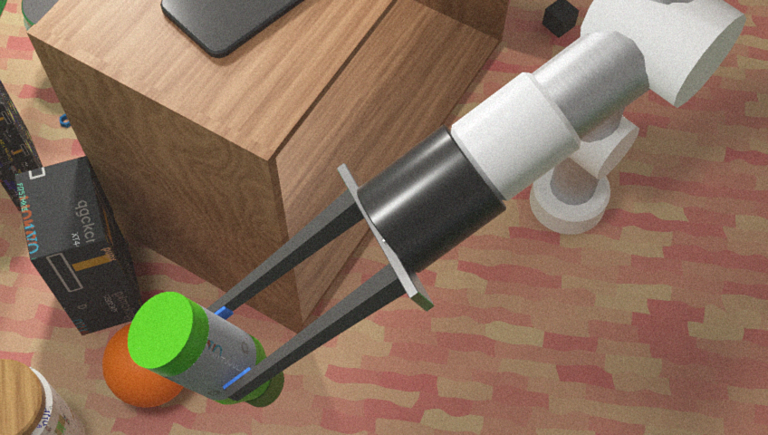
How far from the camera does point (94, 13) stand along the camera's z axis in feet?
2.404

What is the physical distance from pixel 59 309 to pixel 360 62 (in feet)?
1.352

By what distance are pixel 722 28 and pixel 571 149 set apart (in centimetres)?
9.7

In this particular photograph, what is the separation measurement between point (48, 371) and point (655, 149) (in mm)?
654

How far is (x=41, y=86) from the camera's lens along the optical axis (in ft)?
3.555

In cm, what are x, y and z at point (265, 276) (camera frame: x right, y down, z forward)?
(-7.0, 3.5, 58.6)

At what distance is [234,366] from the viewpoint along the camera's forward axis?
0.561 metres

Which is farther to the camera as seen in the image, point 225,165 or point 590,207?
point 590,207

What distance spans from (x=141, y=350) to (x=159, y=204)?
13.48 inches

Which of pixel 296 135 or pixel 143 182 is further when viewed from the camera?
pixel 296 135

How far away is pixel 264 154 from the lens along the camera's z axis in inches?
26.52

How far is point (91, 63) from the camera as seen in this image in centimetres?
70.9

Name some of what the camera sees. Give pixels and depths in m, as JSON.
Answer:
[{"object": "box", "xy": [79, 245], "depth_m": 0.807}, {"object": "cube", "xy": [560, 17], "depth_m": 1.102}]

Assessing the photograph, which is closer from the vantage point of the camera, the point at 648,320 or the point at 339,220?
the point at 339,220

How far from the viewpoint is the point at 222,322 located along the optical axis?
0.562 m

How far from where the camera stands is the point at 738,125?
1.066m

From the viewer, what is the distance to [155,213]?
0.892m

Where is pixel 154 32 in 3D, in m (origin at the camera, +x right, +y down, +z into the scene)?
(-0.169, -0.136, 0.725)
